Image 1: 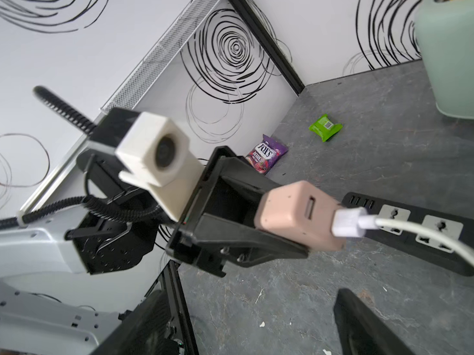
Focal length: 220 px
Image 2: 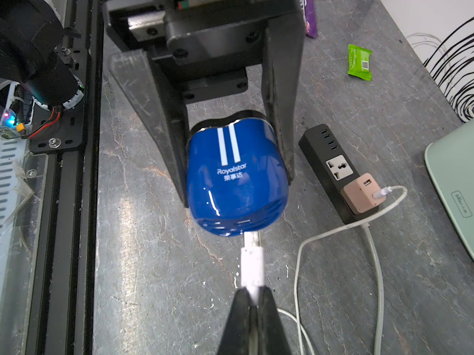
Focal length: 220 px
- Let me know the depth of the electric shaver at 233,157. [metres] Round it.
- Close to 0.11 meters.
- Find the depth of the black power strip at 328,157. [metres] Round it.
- Close to 0.34 meters.
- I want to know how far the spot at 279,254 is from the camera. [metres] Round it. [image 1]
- About 0.15 meters from the camera.
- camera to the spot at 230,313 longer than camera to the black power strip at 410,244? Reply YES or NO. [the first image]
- YES.
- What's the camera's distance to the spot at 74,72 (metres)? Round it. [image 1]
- Estimated at 0.55 meters.
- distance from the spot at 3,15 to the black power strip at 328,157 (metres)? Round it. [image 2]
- Straight line: 0.42 meters.
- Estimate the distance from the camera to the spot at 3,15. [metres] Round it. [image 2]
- 0.25 meters or so.
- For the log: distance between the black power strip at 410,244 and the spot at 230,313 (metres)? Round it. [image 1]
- Straight line: 0.33 meters.
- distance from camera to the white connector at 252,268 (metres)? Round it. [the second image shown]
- Looks like 0.09 meters.
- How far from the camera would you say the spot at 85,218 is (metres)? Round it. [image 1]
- Roughly 0.26 meters from the viewpoint.
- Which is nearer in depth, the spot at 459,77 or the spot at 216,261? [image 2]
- The spot at 216,261 sits closer.
